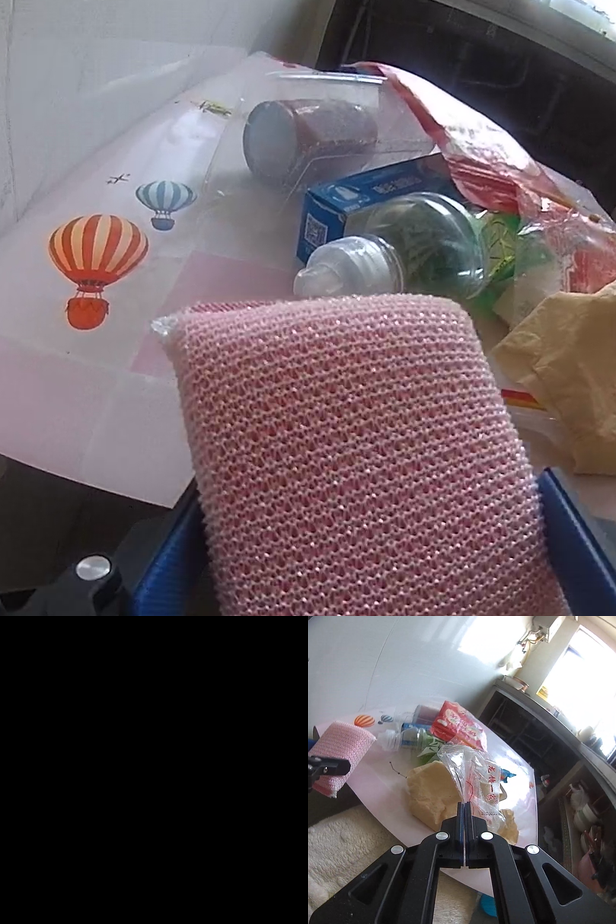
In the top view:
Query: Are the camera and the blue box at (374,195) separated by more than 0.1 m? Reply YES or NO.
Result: YES
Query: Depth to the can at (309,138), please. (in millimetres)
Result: Approximately 302 mm
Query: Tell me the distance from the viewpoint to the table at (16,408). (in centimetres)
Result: Approximately 16.1 cm
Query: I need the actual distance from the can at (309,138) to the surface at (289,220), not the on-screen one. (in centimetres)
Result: Approximately 5.8 cm
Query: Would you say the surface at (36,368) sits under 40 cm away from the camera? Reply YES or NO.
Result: YES
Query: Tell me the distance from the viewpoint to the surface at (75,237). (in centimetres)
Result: Approximately 24.8 cm
